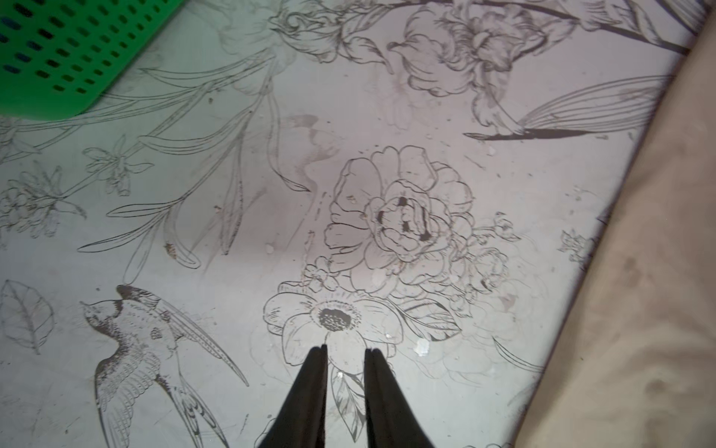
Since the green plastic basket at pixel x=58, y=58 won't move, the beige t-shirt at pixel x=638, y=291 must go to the left in the image to meet it.
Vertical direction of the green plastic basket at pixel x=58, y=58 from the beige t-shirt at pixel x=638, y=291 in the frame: up
